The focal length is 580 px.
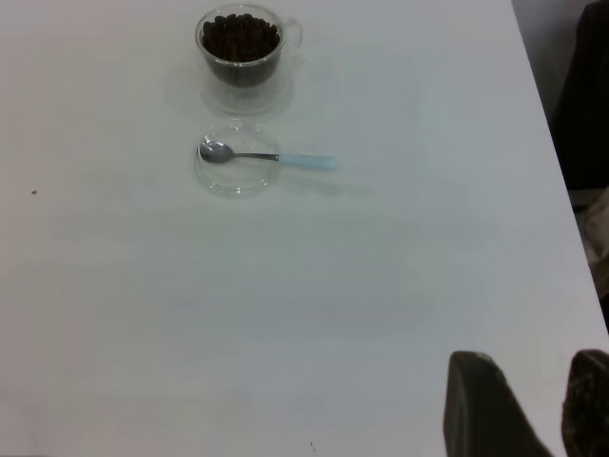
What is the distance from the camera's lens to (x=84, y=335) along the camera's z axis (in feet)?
1.582

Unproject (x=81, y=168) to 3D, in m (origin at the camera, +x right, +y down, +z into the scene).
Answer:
(-0.214, -0.064, 0.570)

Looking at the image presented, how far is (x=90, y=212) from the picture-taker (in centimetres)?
54.4

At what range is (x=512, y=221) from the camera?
544 mm

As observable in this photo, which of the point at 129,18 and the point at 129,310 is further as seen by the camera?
the point at 129,18

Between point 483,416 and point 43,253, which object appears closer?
point 483,416

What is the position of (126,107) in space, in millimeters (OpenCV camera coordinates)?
(-183, -133, 612)

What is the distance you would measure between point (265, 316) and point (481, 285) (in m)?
0.192

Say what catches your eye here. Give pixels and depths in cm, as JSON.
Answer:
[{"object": "cup lid", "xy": [236, 173], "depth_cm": 56.9}, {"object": "coffee cup", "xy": [240, 48], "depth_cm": 56.5}, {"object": "blue spoon", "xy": [306, 161], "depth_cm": 57.8}]

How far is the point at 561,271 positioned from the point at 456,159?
0.146m

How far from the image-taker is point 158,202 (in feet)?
1.806

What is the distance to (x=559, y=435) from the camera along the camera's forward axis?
44.7cm

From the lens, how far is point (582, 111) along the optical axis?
38.80 inches

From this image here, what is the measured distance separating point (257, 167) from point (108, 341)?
8.45 inches

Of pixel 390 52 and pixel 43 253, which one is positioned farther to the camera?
pixel 390 52

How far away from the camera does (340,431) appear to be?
44.5 centimetres

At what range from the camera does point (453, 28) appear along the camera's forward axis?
26.69 inches

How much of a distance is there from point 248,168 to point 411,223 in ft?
0.548
